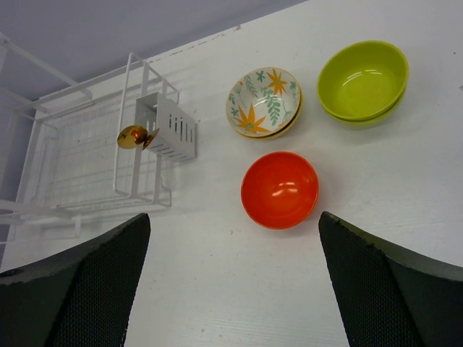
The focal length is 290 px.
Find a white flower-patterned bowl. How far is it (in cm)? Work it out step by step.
Position in the image: (264, 100)
Opposite edges: (235, 130), (291, 74)
Size in the image = √((291 − 235)² + (130 − 74)²) = 79 px
Real size ≈ 12.2 cm
Distance = focal length × real size / size in the image = 290 × 12.2 / 79 = 44.8 cm
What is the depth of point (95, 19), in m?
0.599
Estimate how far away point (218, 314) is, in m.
0.445
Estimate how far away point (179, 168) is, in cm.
55.6
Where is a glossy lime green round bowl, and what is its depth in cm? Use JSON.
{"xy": [362, 81], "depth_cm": 41.9}
